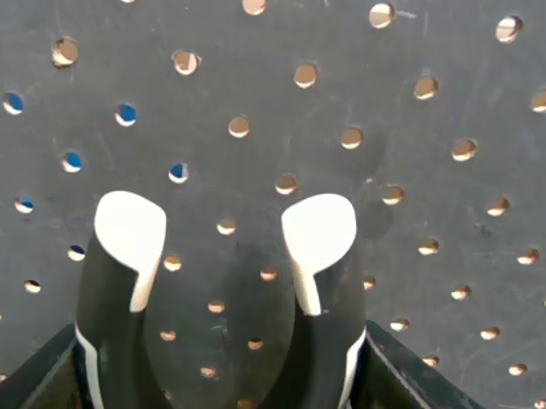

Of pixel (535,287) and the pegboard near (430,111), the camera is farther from pixel (535,287).
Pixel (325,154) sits 10.3 cm from the camera.
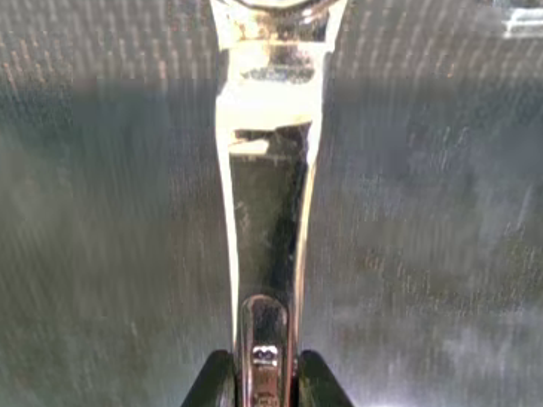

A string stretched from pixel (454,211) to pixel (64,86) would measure 33.5 cm.
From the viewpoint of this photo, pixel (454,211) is 36.8 cm away.
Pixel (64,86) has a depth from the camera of 40.7 cm.
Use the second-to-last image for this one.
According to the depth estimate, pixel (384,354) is 8.1 cm from the camera.
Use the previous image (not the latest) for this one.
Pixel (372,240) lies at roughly 11.5 cm from the camera.
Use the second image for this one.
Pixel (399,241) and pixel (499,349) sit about 9.8 cm from each other.
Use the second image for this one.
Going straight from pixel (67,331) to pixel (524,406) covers 31.5 cm.
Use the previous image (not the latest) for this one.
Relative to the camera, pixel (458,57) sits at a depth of 9.7 cm.
